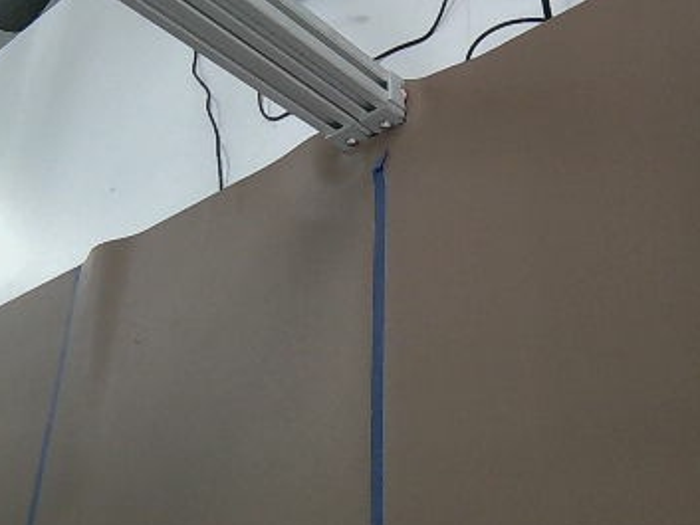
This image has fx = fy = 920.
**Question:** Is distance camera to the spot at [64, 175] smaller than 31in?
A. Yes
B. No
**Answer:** B.

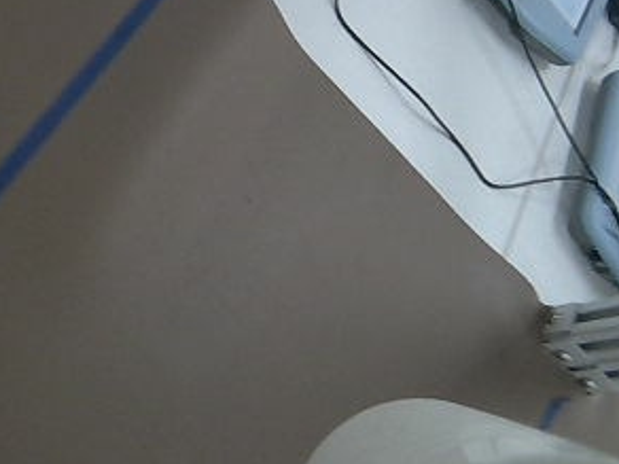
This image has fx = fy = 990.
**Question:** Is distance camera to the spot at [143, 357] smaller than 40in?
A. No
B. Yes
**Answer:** B.

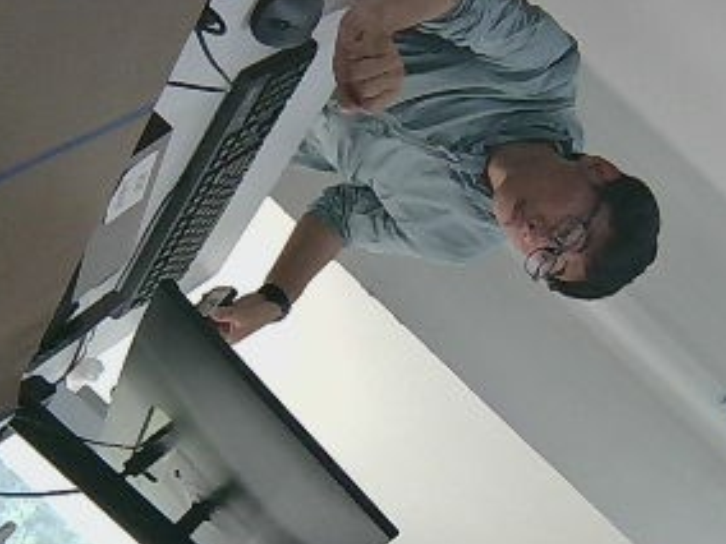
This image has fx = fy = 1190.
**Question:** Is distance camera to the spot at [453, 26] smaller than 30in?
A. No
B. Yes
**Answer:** A.

